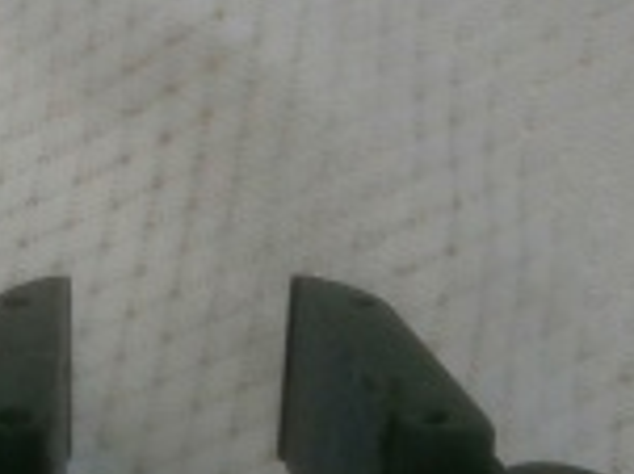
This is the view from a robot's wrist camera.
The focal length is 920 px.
Depth check: which is nearer the camera, the spot at (x=434, y=442) or the spot at (x=379, y=123)?
the spot at (x=434, y=442)
What's the depth of the spot at (x=476, y=178) in this frame? In centimeters, please.
approximately 15.2 cm
Please estimate how far the spot at (x=434, y=442) lies from the spot at (x=191, y=73). In centimeters, please.
approximately 8.8 cm
what is distance of the spot at (x=90, y=404) to the camera
In centimeters, please.
approximately 14.0 cm
Checking: how far is the spot at (x=476, y=119) from the spot at (x=476, y=178)? In centimeters, please.
approximately 0.9 cm
